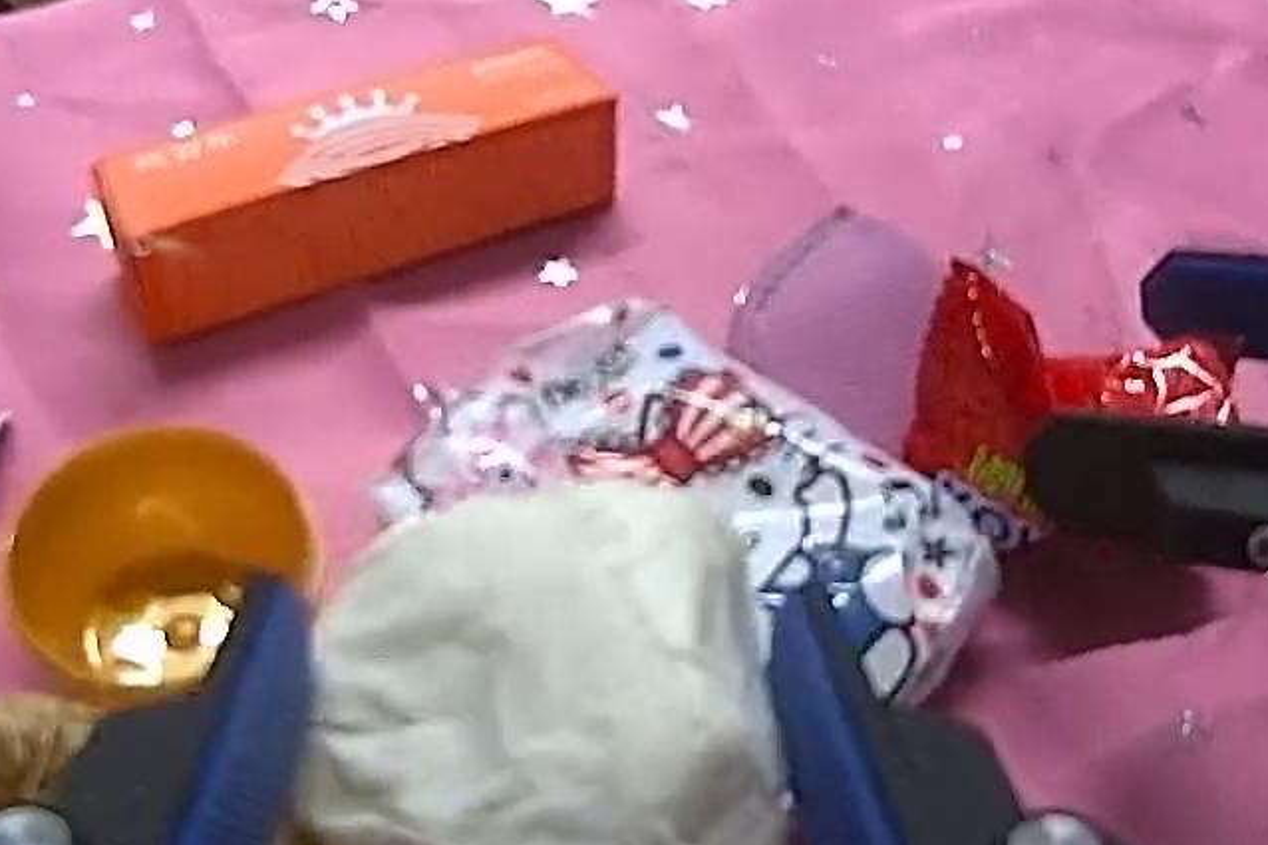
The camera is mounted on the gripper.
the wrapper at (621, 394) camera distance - 17.6 centimetres.
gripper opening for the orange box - 3.3 centimetres.
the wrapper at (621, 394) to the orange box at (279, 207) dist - 6.4 centimetres.
